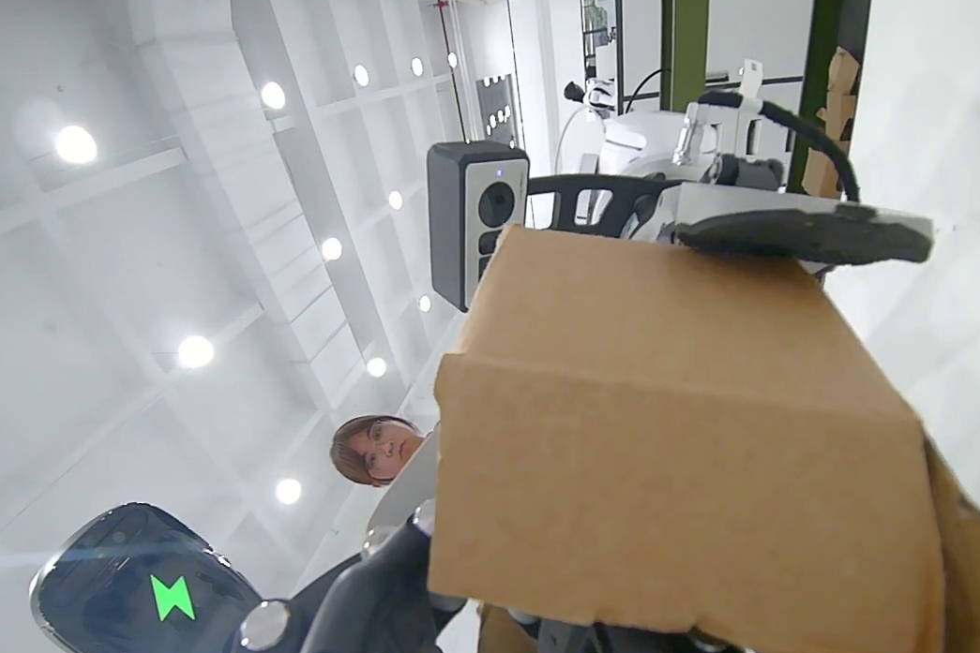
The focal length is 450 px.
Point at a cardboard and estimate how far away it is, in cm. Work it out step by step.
Location: (671, 440)
Endpoints: (441, 412), (926, 480)
Apparent span = sqrt((926 - 441)**2 + (480 - 412)**2) = 490 px
Real span ~ 7.4 cm
Depth = focal length * real span / apparent span = 450 * 7.4 / 490 = 6.8 cm
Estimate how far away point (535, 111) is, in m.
5.989
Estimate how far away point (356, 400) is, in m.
5.214
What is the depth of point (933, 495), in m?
0.064
